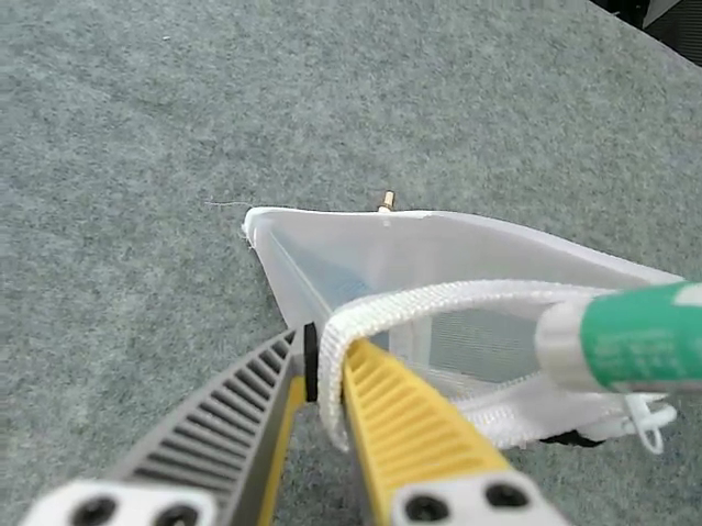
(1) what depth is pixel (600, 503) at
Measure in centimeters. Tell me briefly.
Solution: I'd estimate 31.2 cm.
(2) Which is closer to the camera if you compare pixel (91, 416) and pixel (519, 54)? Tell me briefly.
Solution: Pixel (91, 416).
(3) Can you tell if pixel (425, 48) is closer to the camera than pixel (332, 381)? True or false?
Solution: false
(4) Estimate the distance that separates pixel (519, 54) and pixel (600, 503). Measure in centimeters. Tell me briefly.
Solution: About 31.6 cm, straight-line.
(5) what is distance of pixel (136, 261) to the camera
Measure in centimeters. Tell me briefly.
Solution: It's 26.2 cm away.
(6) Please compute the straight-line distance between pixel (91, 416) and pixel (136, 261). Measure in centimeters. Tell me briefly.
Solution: ~7.8 cm
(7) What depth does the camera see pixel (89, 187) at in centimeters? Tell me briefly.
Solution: Roughly 26.3 cm from the viewpoint.
